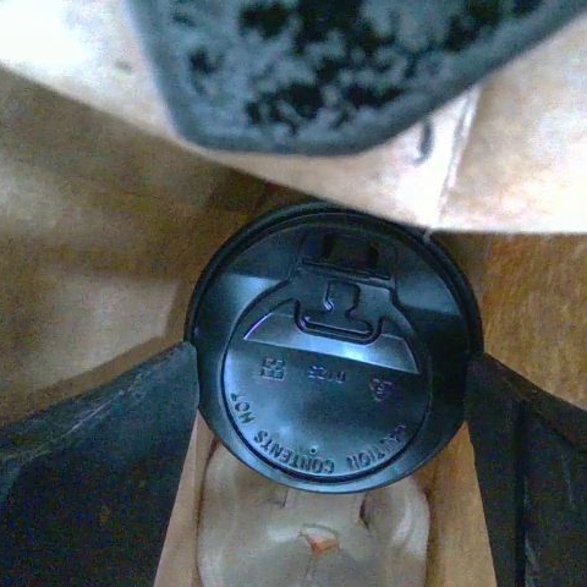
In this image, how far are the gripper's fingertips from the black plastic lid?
roughly 11 mm
